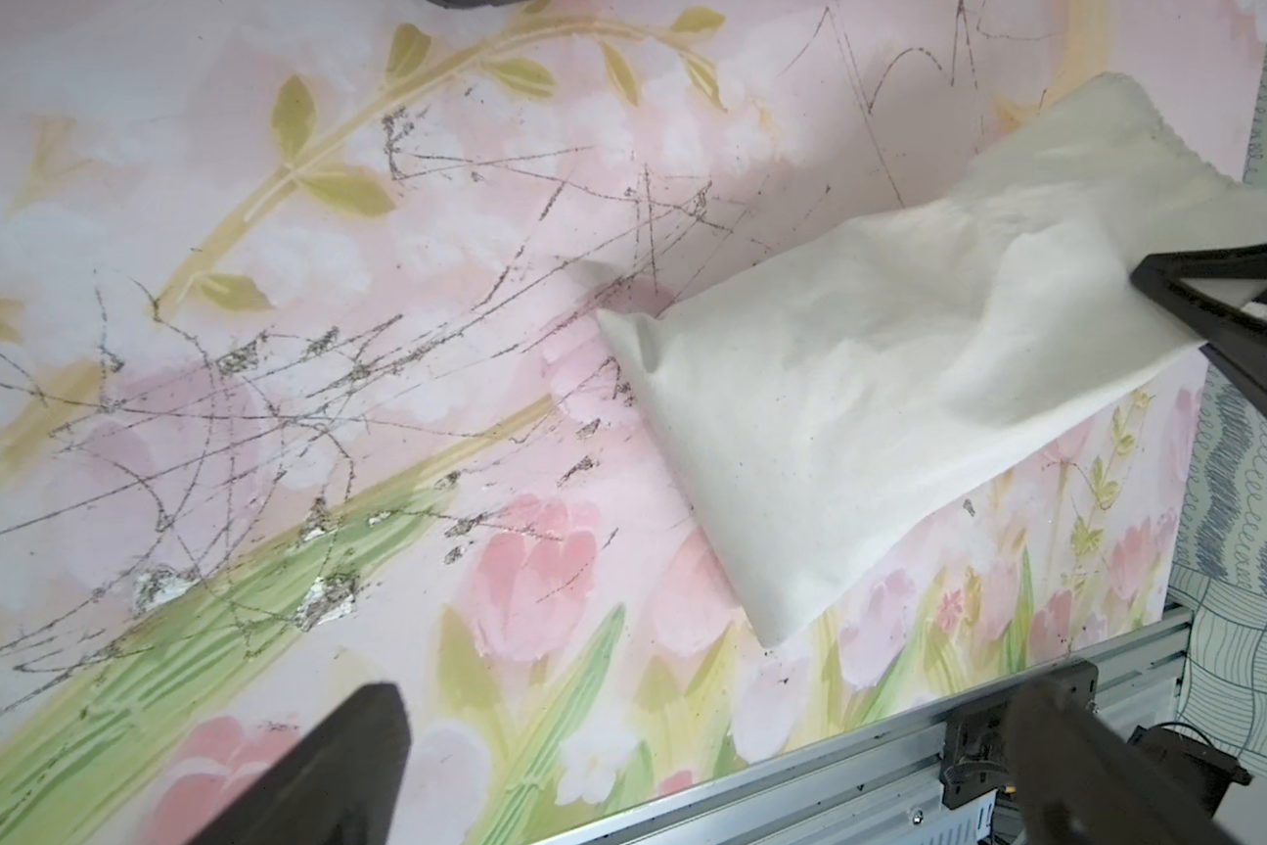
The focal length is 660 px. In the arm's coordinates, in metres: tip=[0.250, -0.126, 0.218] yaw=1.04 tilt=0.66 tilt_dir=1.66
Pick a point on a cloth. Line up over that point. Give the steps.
Cloth: pixel (872, 370)
Spot straight below the gripper: (437, 431)
Offset right in the picture ~ 0.156 m
Offset up in the picture ~ 0.021 m
Picture right, in the arm's axes = (cos(yaw), sin(yaw)) = (cos(1.04), sin(1.04)) = (0.506, 0.862)
Picture up, in the arm's axes = (-sin(yaw), cos(yaw)) = (-0.862, 0.506)
Move = offset right * picture right + offset up * picture up = 0.156 * (0.506, 0.862) + 0.021 * (-0.862, 0.506) = (0.061, 0.145) m
Goal = tip + move = (0.250, -0.126) + (0.061, 0.145) = (0.311, 0.019) m
Length of the move = sqrt(0.061**2 + 0.145**2) = 0.157 m
Lined up to begin with (within 0.02 m)? 0.157 >= 0.02, so no
